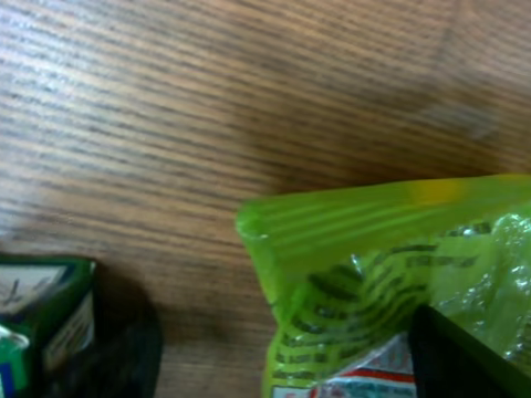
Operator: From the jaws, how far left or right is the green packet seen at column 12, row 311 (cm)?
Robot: Left: 4.7 cm
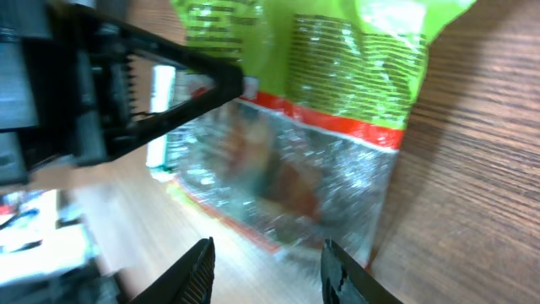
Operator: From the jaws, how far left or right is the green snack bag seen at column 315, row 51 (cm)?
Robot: Right: 2.3 cm
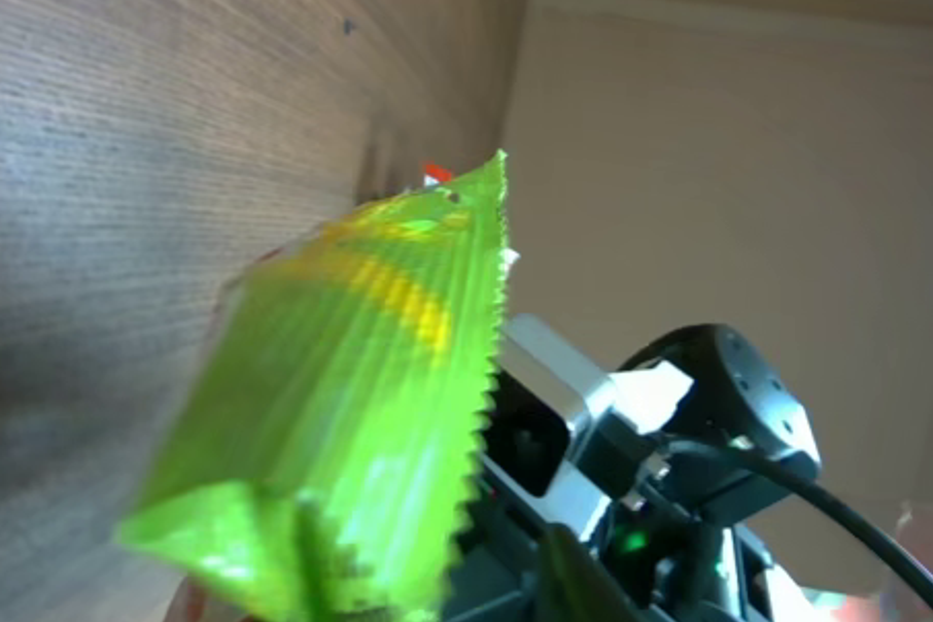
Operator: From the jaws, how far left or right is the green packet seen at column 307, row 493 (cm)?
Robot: Left: 1.3 cm
